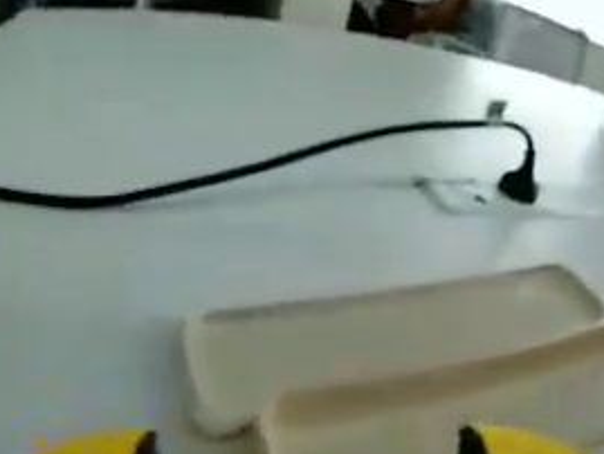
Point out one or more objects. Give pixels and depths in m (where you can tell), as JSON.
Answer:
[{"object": "black cable", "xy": [120, 198]}, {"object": "beige cutlery case", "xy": [445, 378], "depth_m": 0.178}]

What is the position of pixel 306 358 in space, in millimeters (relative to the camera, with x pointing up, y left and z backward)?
(-52, -2, -183)

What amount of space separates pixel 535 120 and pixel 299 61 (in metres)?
0.34

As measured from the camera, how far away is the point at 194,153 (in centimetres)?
31.1

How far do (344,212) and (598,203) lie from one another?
288mm

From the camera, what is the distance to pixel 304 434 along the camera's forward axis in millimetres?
155

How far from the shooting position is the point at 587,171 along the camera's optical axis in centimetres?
47.0

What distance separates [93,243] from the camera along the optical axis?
0.708 feet

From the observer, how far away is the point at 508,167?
1.346 feet

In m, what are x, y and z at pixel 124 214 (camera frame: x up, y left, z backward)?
(0.007, 0.096, -0.241)

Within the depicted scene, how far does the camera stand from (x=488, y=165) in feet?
1.32

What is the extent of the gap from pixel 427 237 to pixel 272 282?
0.11 m

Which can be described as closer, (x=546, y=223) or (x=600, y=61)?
(x=546, y=223)

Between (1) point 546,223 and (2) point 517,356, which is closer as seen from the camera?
(2) point 517,356

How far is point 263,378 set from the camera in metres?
0.17

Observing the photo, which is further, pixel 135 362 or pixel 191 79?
pixel 191 79

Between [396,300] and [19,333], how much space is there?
0.17 m

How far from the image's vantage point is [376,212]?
0.963 ft
